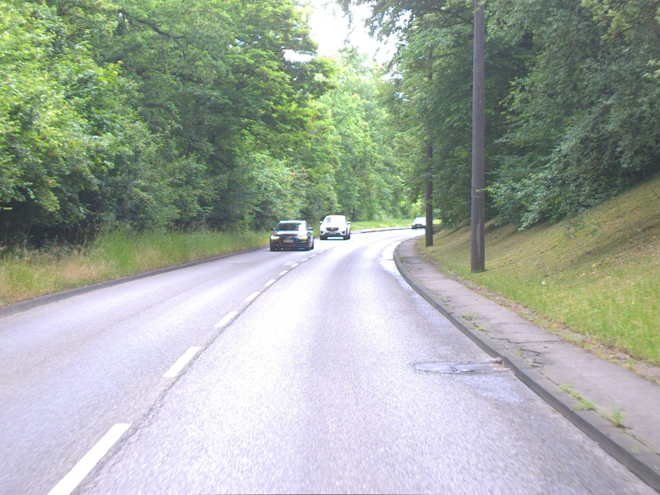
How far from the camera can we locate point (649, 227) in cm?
2856

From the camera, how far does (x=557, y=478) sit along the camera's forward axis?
8436mm

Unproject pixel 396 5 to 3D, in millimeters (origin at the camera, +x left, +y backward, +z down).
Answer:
(-2600, -55028, -9347)

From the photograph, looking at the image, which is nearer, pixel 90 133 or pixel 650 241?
pixel 650 241

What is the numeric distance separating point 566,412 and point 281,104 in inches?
2032

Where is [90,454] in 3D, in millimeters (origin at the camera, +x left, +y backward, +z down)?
(1552, -9126, 1328)

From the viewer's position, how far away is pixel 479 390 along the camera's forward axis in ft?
41.9

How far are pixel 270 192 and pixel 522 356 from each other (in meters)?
57.9

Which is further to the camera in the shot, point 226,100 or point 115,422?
point 226,100

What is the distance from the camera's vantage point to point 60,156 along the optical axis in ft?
89.8

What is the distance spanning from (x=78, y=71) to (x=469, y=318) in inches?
623

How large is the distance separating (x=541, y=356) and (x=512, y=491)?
6967 mm

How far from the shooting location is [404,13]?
5163cm

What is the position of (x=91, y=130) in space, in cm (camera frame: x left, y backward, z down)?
(506, -2991, -246)

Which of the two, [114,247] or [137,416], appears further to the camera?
[114,247]

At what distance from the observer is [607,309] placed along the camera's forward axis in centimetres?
1813

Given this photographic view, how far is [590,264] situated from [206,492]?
19795 millimetres

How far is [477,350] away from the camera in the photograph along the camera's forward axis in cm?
1665

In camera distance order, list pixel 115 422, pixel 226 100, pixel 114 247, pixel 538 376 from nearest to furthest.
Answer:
pixel 115 422, pixel 538 376, pixel 114 247, pixel 226 100

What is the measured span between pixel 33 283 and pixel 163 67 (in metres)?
26.8

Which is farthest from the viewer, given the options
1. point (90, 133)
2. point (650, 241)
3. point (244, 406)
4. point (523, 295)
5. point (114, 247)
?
point (114, 247)

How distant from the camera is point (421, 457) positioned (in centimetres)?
919

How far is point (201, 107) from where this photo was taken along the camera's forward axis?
2389 inches
